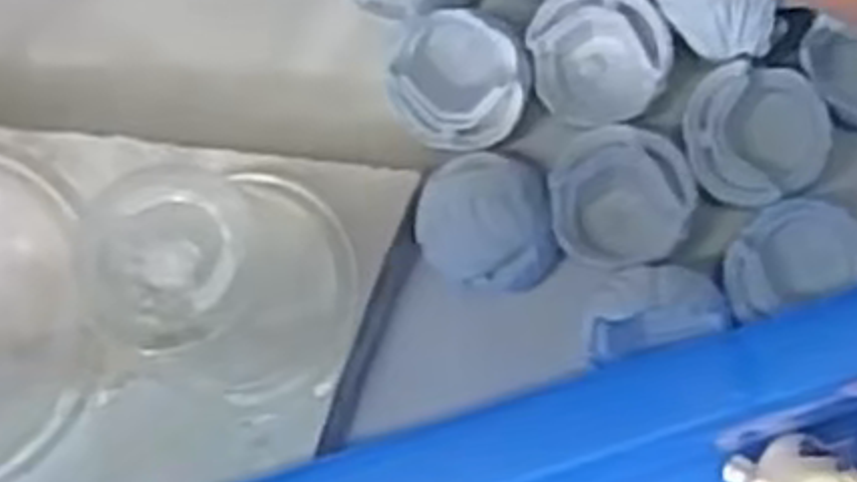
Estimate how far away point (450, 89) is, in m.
0.232
